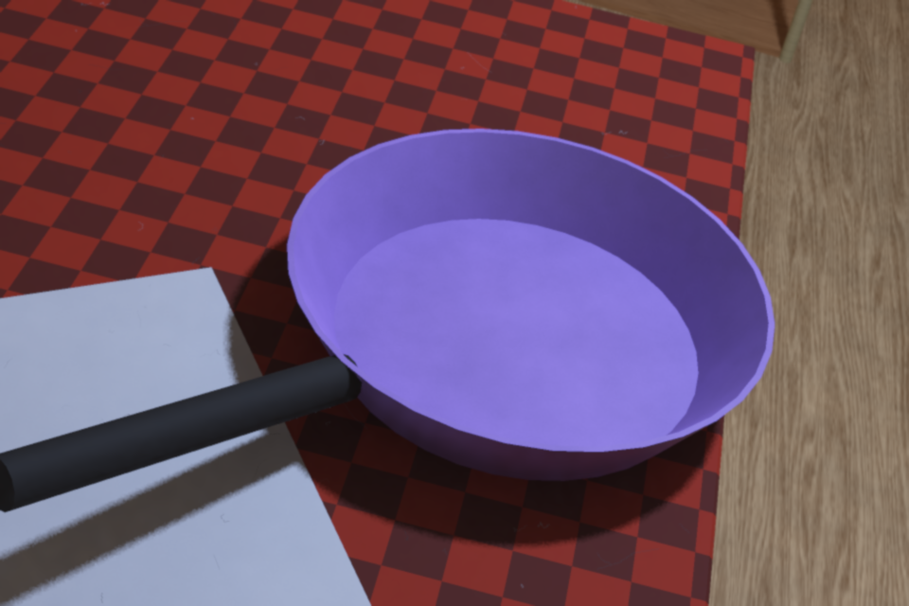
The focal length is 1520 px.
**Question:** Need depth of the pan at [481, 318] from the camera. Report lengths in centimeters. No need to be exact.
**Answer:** Roughly 77 centimetres

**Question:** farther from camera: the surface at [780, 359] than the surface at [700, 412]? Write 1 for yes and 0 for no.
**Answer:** 1

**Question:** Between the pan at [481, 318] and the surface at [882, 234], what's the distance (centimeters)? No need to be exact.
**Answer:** Roughly 143 centimetres

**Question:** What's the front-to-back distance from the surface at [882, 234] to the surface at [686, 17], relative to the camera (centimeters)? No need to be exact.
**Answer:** Roughly 35 centimetres

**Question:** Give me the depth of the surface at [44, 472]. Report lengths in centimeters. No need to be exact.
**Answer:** Roughly 56 centimetres

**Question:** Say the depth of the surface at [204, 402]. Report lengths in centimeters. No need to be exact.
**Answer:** Roughly 62 centimetres

